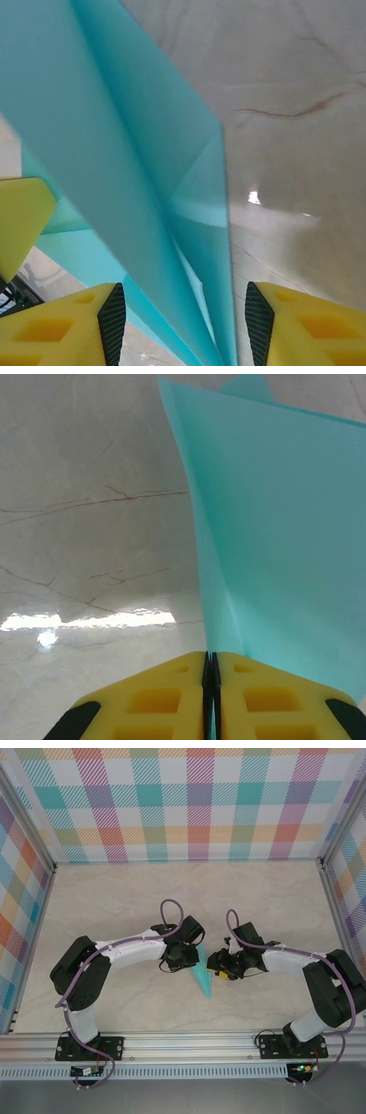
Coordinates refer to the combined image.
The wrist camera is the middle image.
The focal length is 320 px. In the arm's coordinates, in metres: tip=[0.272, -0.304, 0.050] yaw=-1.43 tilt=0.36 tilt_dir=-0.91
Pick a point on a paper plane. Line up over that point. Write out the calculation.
Paper plane: at (318, 555)
Going straight down, the gripper lands at: (184, 618)
Offset right in the picture ≈ 0.055 m
Offset up in the picture ≈ 0.020 m
Picture right, in the arm's axes = (cos(yaw), sin(yaw)) = (cos(-1.43), sin(-1.43)) = (0.140, -0.990)
Picture up, in the arm's axes = (-sin(yaw), cos(yaw)) = (0.990, 0.140)
Move = offset right * picture right + offset up * picture up = 0.055 * (0.140, -0.990) + 0.020 * (0.990, 0.140) = (0.028, -0.052) m
New position = tip + move = (0.272, -0.304) + (0.028, -0.052) = (0.300, -0.356) m
Length of the move = sqrt(0.028^2 + (-0.052)^2) = 0.059 m
Lined up before the move (within 0.02 m)? 0.059 >= 0.02, so no
